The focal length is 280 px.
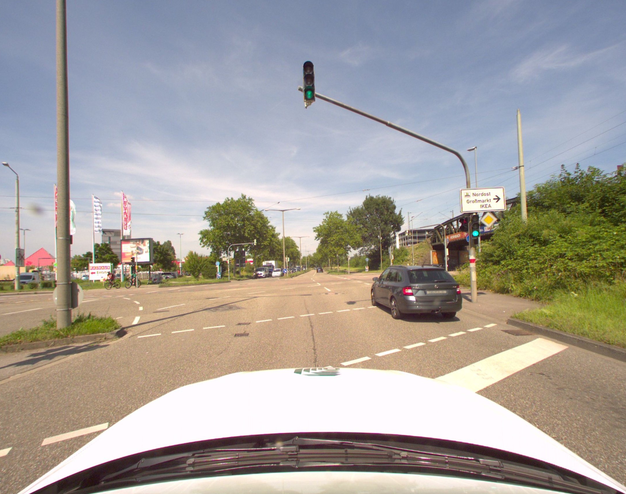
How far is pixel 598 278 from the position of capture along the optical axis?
27.5 feet

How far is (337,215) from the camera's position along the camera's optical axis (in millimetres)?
57180

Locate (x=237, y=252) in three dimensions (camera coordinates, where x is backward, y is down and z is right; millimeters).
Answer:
(-50890, 1018, -13772)

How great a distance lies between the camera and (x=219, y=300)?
41.9 feet

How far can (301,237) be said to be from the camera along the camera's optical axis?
7974cm

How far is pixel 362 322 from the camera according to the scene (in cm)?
718

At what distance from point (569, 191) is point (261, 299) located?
18387 mm

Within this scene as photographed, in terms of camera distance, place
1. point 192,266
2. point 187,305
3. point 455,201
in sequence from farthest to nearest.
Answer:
point 192,266 → point 455,201 → point 187,305

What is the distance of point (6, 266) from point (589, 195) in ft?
261

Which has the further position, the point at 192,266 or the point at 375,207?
the point at 375,207

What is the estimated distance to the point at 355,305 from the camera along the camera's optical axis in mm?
10087

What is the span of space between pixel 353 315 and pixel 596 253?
7852mm

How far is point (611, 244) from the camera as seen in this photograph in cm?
1002

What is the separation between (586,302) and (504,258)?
7357 millimetres

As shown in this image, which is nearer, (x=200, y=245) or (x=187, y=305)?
(x=187, y=305)

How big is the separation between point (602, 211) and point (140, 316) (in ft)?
78.2

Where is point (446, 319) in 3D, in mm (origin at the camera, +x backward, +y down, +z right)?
(-7293, 1897, 3497)

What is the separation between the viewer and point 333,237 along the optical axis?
181 ft

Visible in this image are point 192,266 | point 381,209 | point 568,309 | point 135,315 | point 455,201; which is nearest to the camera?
point 568,309

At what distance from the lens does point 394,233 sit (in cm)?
6831

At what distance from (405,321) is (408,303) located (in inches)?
24.4

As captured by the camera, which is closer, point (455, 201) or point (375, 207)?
point (455, 201)

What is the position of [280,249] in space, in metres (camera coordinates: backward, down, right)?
(-77.27, 0.85, -8.95)
